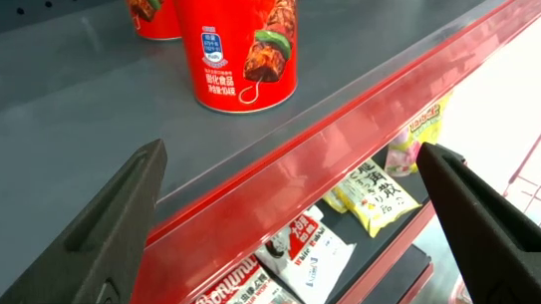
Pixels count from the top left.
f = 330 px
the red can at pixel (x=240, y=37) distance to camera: 0.166 meters
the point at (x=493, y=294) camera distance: 0.080 meters
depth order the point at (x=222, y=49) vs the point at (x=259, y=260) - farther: the point at (x=259, y=260)
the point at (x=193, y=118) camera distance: 0.197 meters
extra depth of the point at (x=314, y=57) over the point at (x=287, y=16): 0.074 meters
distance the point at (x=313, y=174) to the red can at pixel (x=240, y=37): 0.084 meters
